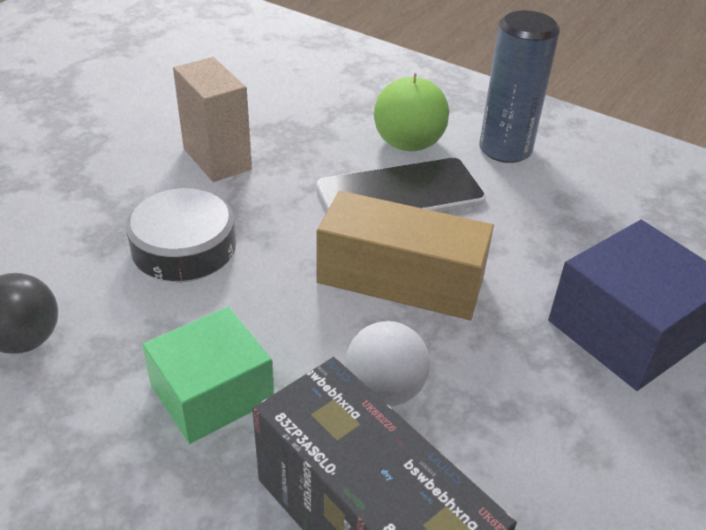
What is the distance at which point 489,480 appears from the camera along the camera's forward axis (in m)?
0.49

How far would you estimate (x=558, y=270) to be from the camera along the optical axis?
64.3 cm

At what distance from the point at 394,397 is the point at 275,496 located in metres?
0.10

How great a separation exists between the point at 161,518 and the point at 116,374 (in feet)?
0.40

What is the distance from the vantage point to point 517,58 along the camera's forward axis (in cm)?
68.2

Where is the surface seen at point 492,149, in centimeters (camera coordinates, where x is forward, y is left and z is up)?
(74.9, -13.4, 11.1)

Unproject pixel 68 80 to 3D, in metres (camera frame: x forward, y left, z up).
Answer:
(0.846, 0.308, 0.199)

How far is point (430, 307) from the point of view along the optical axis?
60.0cm

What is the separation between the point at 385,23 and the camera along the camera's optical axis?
2.45 meters

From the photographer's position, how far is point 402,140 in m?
0.73

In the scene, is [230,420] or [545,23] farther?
[545,23]

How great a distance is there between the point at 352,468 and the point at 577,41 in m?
2.25

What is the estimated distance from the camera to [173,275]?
608 mm

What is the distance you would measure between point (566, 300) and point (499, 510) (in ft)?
0.72

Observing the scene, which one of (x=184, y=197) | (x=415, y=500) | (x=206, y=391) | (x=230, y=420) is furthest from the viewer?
(x=184, y=197)

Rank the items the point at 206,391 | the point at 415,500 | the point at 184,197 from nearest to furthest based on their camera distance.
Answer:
the point at 415,500, the point at 206,391, the point at 184,197

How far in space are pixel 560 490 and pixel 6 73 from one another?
0.72 meters

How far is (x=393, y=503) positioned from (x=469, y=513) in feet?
0.13

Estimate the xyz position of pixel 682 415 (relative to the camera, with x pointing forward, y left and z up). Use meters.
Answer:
(0.537, -0.227, -0.103)

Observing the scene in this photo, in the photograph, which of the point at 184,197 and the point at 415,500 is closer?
the point at 415,500

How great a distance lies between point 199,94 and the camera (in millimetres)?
664

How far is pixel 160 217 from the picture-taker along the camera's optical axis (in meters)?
0.62

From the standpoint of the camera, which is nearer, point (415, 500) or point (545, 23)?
point (415, 500)
